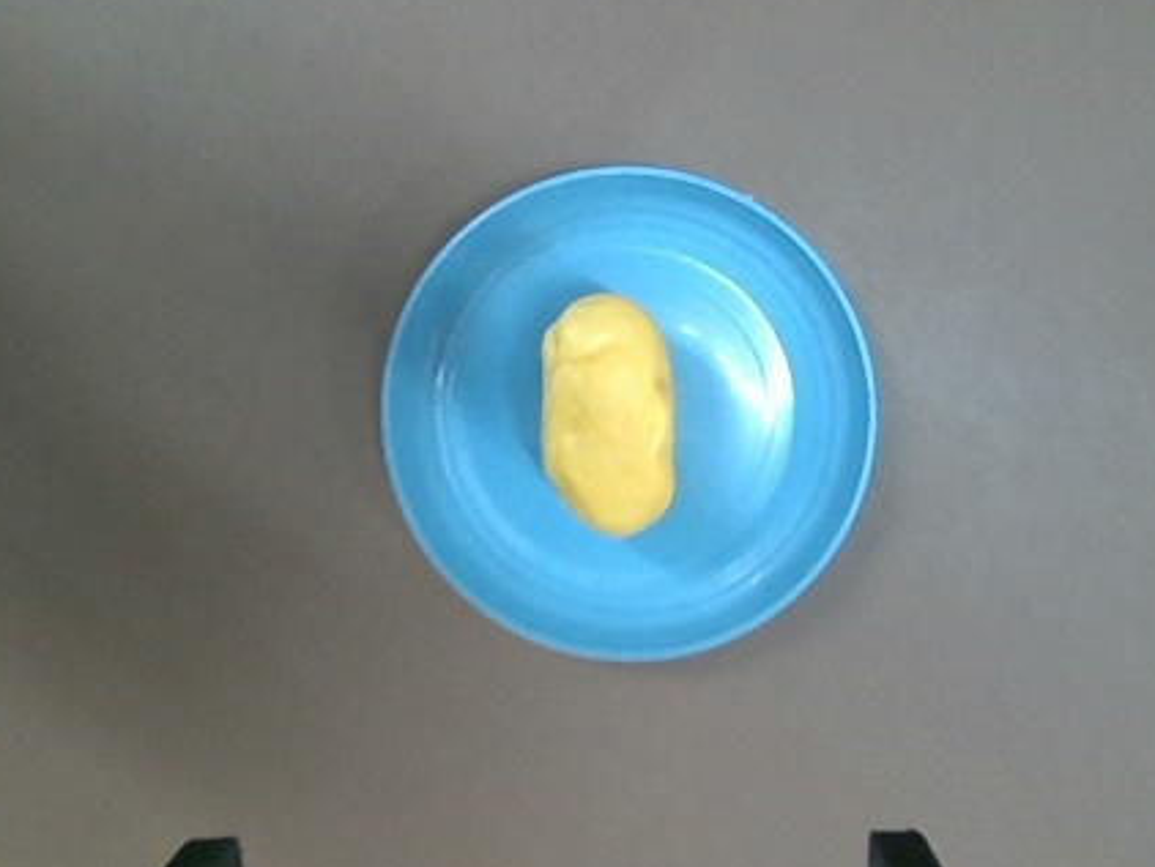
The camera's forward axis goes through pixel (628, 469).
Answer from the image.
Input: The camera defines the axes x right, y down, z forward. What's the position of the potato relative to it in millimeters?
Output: (-8, -19, 387)
